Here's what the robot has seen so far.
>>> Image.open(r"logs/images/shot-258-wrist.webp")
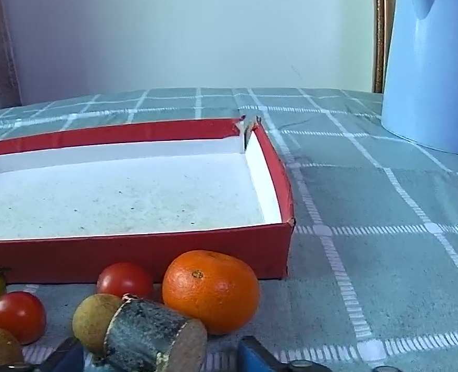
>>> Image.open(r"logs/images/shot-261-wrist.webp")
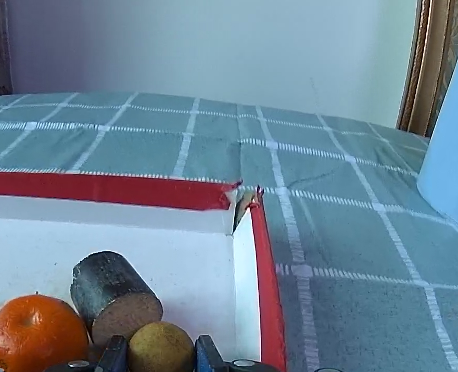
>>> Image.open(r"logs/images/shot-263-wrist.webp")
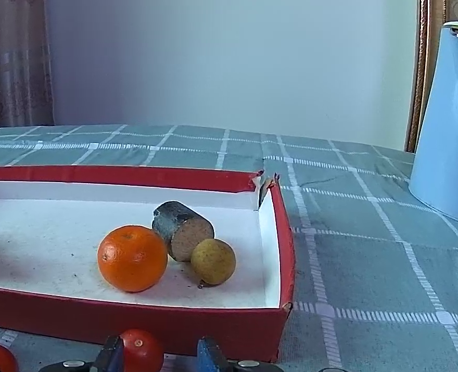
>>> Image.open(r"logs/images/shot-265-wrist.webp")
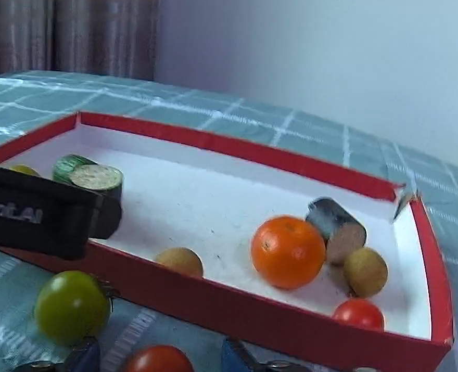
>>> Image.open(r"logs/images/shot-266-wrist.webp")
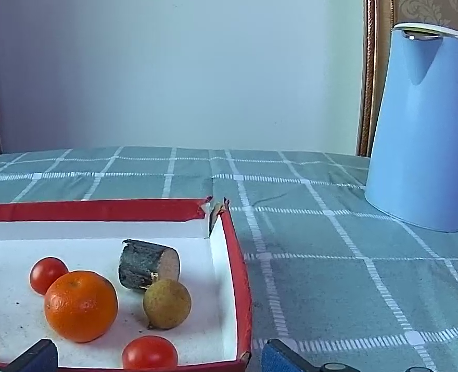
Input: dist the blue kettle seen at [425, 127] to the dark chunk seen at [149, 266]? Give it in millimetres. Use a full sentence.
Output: In the real scene, the blue kettle seen at [425, 127] and the dark chunk seen at [149, 266] are separated by 340 millimeters, point to point.
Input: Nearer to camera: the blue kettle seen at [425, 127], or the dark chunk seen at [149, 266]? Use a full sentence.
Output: Looking at the blue kettle seen at [425, 127] and the dark chunk seen at [149, 266], the camera sits closer to the dark chunk.
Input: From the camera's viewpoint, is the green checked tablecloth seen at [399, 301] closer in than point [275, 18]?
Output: yes
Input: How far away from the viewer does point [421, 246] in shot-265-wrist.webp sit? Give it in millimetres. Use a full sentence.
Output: From where the picture was taken, point [421, 246] in shot-265-wrist.webp is about 252 millimeters away.
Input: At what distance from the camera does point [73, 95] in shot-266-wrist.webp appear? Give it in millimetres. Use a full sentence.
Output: The distance between the lens and point [73, 95] in shot-266-wrist.webp is 1180 millimeters.
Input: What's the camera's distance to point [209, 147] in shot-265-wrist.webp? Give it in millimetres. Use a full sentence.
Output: In camera coordinates, point [209, 147] in shot-265-wrist.webp has a depth of 346 millimeters.
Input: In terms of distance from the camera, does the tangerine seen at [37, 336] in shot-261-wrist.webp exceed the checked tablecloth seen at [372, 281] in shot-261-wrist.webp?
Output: no
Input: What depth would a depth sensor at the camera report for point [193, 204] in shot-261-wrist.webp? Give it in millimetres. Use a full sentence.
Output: Point [193, 204] in shot-261-wrist.webp sits 246 millimeters from the camera.
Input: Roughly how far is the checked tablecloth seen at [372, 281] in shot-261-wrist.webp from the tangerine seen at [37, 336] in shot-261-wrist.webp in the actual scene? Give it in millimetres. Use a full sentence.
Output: The distance from the checked tablecloth seen at [372, 281] in shot-261-wrist.webp to the tangerine seen at [37, 336] in shot-261-wrist.webp is 200 millimeters.
